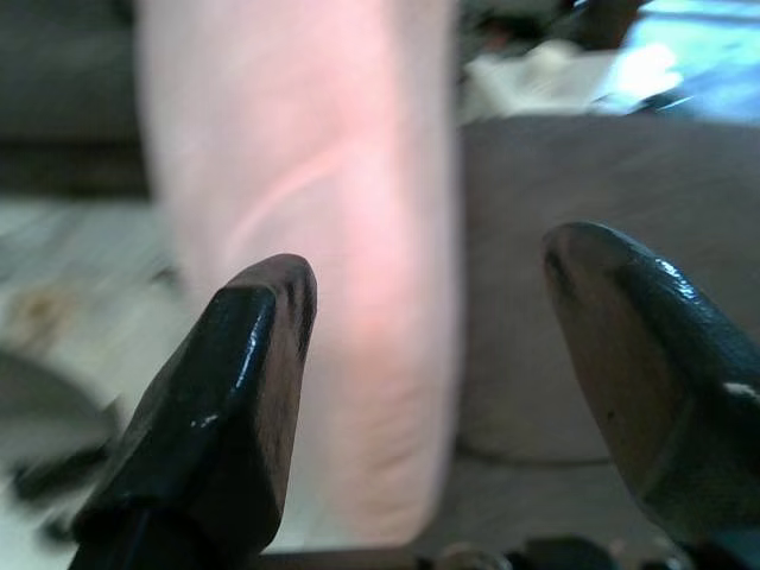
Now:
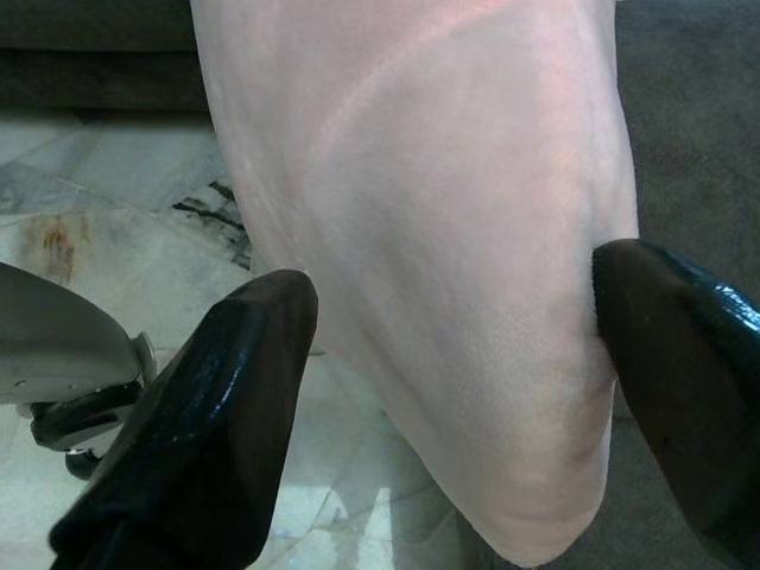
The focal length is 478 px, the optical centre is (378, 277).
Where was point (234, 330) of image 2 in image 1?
on the gripper
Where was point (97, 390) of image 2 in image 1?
[67, 450]
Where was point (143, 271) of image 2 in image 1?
[123, 339]
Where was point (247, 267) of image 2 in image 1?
hidden
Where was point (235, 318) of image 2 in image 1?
on the gripper
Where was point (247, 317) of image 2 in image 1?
on the gripper
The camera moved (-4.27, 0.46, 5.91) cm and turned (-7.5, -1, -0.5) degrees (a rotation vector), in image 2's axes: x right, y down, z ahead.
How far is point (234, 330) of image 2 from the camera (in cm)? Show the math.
Same point in image 1: it moves with the camera, so can't triangulate
Estimated depth ≈ 6.7 cm
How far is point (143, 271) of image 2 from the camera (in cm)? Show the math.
Same point in image 1: (123, 339)
Lens distortion: small
Without the rotation = (123, 339) rotated by (7.5, 1, 0.5) degrees = (135, 274)
Shift in x = 135 - 143 = -8 px, too small to triangulate
Estimated depth ≈ 76.2 cm
